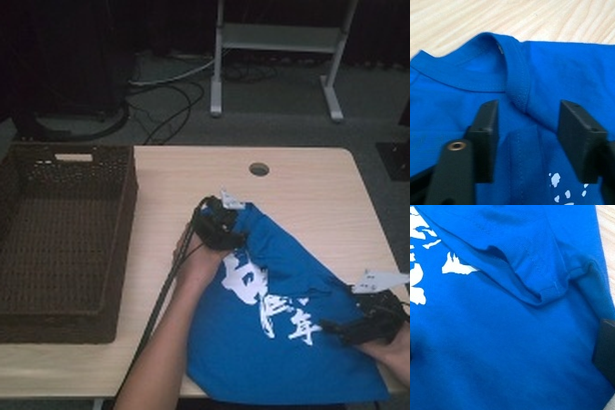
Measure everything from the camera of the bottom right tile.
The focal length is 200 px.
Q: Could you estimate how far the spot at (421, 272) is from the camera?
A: Roughly 10.1 cm.
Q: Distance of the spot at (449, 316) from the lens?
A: 9.4 cm.
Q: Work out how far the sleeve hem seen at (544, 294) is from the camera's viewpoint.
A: Somewhere near 9.9 cm.
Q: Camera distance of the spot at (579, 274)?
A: The camera is 10.2 cm from the spot at (579, 274).
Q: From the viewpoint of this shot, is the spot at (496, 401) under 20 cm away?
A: yes
